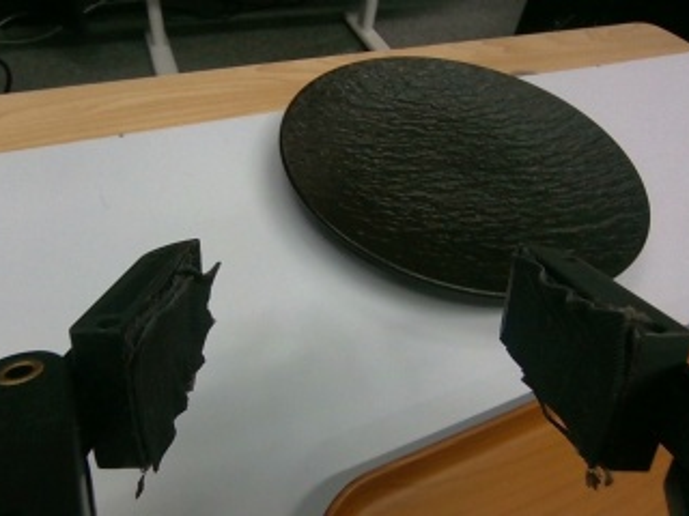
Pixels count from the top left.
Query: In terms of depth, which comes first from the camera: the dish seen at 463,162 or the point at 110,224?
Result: The point at 110,224 is closest.
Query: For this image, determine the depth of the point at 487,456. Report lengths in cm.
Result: The point at 487,456 sits about 18 cm away.
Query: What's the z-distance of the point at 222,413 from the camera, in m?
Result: The point at 222,413 sits about 0.18 m away.
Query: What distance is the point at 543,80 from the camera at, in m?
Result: About 0.39 m from the camera.
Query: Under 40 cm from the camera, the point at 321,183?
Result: Yep
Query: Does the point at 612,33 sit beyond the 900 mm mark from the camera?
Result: Nope
